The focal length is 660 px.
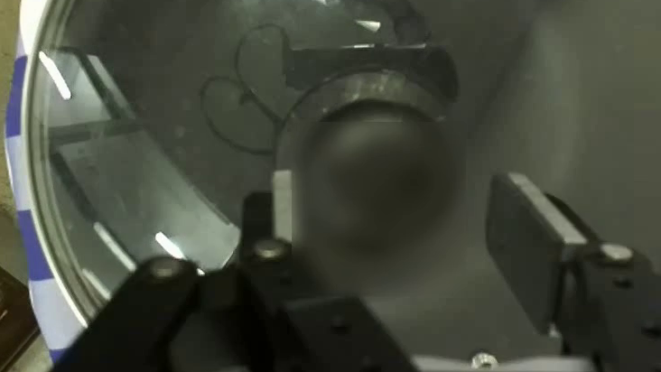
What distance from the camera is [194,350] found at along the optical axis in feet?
0.375

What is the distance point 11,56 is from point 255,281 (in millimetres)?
1120

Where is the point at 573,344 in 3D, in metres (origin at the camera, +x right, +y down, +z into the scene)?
(0.045, 0.029, 0.131)

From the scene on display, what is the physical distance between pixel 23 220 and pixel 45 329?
64mm

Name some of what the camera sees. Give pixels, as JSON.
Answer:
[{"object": "glass lid", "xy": [599, 22]}, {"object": "blurred knob", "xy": [377, 161]}]

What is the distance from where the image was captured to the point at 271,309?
0.357 ft

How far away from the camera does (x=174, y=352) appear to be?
10.7 cm

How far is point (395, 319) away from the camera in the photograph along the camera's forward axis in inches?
8.73

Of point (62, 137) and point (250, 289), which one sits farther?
point (62, 137)

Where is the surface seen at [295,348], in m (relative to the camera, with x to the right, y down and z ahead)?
(-0.005, 0.024, 0.100)

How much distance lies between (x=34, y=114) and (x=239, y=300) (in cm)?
14.0

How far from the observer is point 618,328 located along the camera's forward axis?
0.103 meters

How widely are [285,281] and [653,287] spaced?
0.064 m

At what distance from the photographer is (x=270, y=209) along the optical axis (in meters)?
0.152

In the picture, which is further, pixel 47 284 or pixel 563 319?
pixel 47 284

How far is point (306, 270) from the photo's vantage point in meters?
0.121

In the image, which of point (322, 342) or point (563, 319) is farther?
point (563, 319)

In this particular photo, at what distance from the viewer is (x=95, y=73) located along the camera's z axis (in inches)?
8.91
